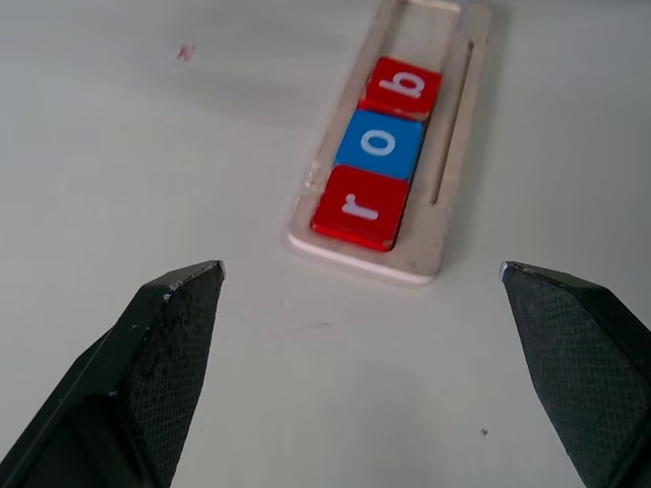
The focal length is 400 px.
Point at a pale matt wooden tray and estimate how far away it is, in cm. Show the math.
Position in the image: (449, 164)
Edge pixels: (331, 117), (466, 147)
Size in the image = sqrt((466 - 331)**2 + (147 - 117)**2) = 138 px
Physical size ~ 6.0 cm
Depth = focal length * physical size / size in the image = 400 * 6.0 / 138 = 17.4 cm
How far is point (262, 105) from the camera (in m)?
0.189
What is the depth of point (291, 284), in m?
0.149
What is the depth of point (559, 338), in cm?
7.7
